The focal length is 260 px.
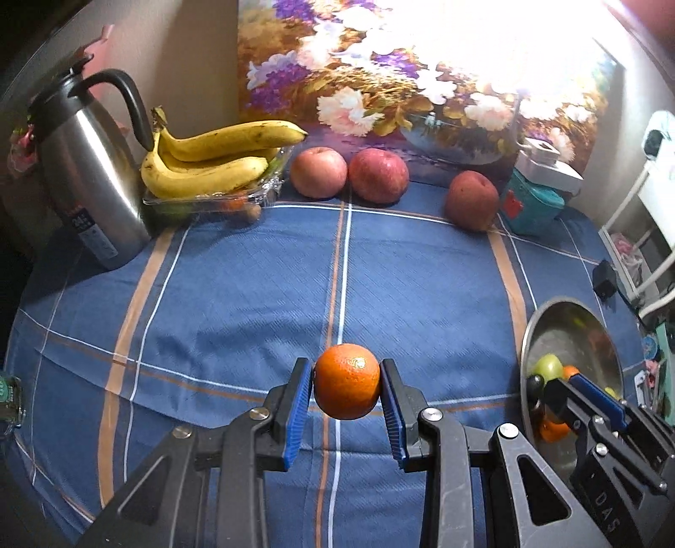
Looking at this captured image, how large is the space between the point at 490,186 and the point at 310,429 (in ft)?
1.129

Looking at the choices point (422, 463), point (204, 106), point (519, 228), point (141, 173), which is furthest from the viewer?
point (519, 228)

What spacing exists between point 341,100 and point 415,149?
0.126m

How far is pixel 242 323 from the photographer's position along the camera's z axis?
8.94 inches

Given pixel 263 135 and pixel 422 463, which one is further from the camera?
pixel 263 135

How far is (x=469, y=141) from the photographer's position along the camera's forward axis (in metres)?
0.295

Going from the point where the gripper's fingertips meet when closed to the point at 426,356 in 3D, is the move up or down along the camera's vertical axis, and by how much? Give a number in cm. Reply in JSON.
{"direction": "down", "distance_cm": 2.1}

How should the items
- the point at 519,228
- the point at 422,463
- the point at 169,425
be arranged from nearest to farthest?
the point at 422,463 → the point at 169,425 → the point at 519,228

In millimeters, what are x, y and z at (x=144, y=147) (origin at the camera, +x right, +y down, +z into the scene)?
(-214, -163, 185)

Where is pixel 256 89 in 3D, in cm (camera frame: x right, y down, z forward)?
(-11.4, -27.7, 25.1)

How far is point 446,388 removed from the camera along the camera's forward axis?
0.211 meters

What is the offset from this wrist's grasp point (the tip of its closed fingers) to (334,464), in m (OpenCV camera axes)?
(-0.005, 0.099, 0.045)

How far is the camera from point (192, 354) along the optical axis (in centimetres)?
20.9

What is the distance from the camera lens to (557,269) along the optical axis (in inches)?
11.78

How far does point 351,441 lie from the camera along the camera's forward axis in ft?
0.607

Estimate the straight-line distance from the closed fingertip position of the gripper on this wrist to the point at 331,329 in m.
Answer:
0.104

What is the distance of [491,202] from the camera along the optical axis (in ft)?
0.892

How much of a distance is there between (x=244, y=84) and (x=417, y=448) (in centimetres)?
40.4

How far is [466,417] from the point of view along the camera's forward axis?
0.197 m

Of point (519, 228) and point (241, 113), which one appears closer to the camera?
point (241, 113)

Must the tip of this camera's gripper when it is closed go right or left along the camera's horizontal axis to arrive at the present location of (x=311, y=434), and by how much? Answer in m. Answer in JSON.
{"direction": "left", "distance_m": 0.024}

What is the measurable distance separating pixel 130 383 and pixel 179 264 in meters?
0.146

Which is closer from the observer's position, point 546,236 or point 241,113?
point 241,113

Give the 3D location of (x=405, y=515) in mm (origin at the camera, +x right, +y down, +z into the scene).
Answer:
(53, 182, 153)

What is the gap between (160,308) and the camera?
22.8 centimetres

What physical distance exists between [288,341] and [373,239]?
5.81 inches

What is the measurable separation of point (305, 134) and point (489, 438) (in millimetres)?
311
